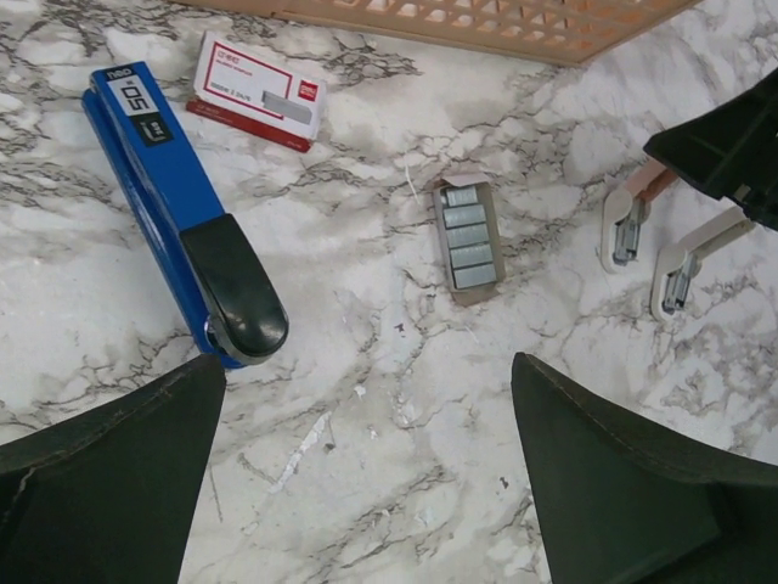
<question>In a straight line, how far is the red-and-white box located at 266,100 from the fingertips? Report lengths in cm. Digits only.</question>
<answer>18.9</answer>
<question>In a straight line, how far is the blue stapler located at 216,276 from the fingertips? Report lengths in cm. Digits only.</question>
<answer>10.2</answer>
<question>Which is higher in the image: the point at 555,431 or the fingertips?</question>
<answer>the fingertips</answer>
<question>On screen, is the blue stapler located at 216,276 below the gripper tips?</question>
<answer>no</answer>
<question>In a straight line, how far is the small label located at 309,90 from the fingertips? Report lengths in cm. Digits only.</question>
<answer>19.9</answer>
